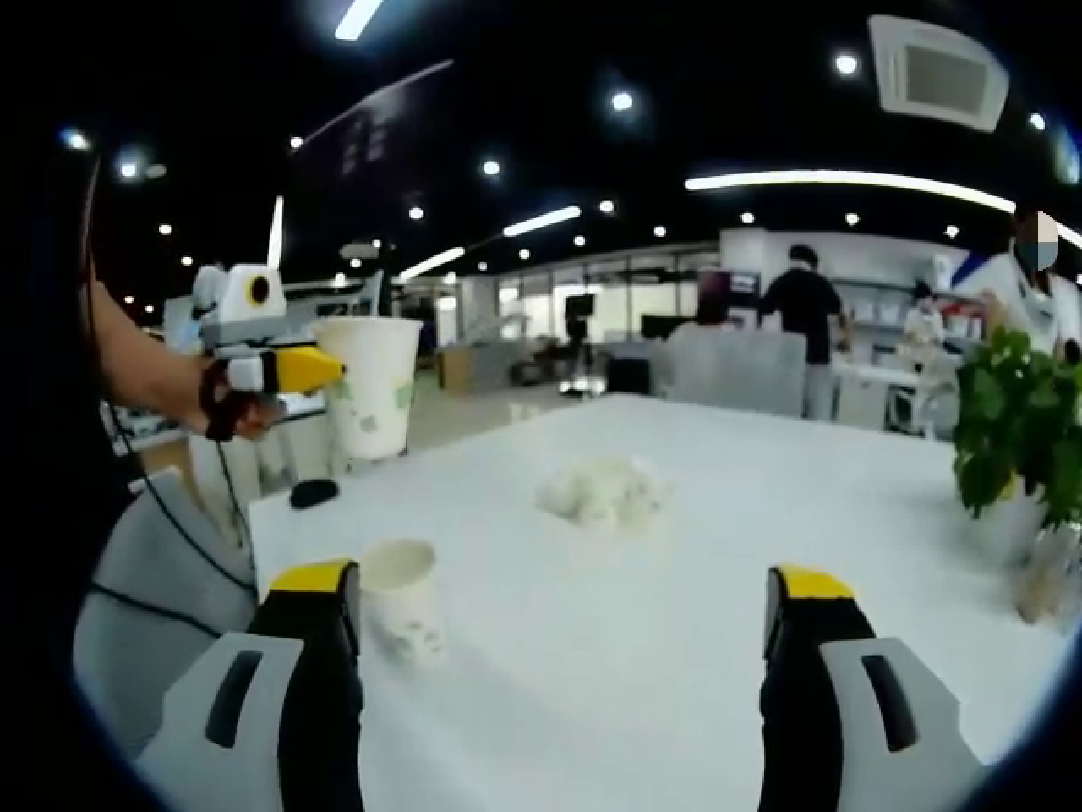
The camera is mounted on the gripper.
### Find the true width of the crumpled white wad.
roughly 9.7 centimetres

### Say which is nearer to the lens: the crumpled white wad or the table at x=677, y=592.
the table

